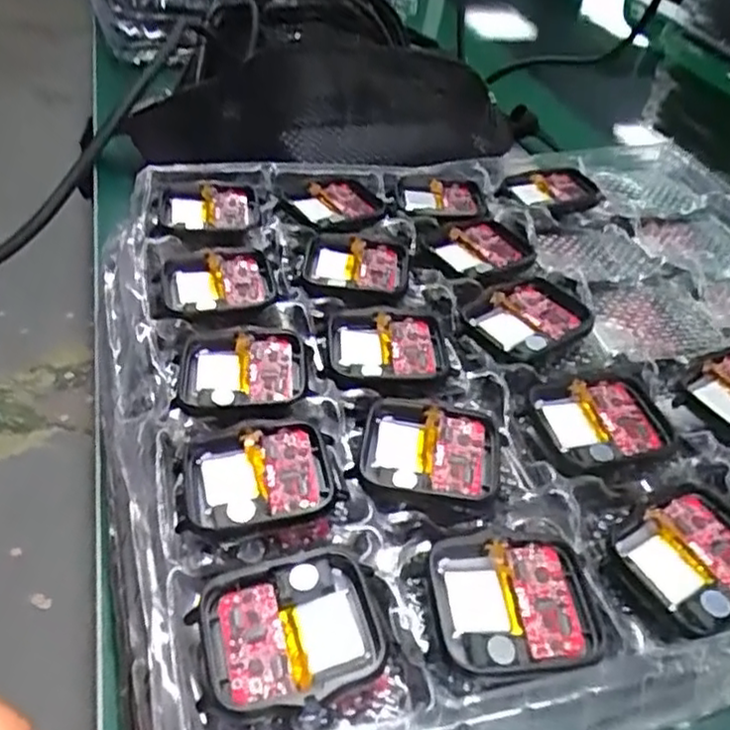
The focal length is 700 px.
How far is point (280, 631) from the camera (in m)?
0.171
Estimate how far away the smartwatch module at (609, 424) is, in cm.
23.2
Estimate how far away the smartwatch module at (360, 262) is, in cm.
28.8
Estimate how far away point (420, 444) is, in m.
0.217
